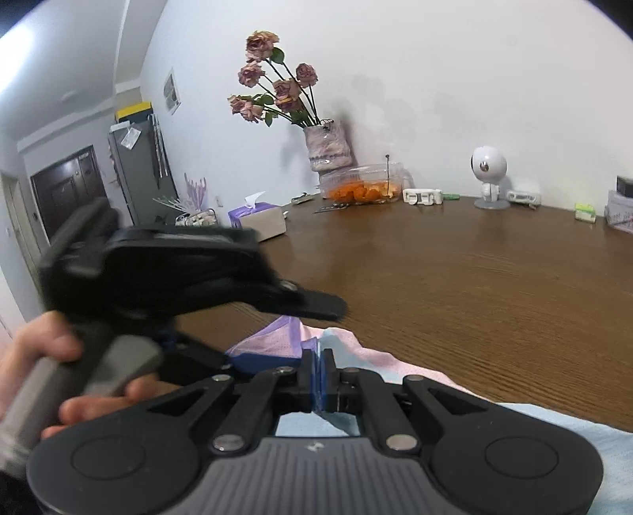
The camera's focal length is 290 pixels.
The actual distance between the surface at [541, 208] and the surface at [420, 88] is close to 41.7 centimetres.
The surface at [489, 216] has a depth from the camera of 49.3 centimetres.
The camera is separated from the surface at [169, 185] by 265.3 centimetres.
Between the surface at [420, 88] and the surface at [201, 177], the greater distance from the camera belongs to the surface at [201, 177].
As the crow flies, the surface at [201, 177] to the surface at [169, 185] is 93.0 centimetres.
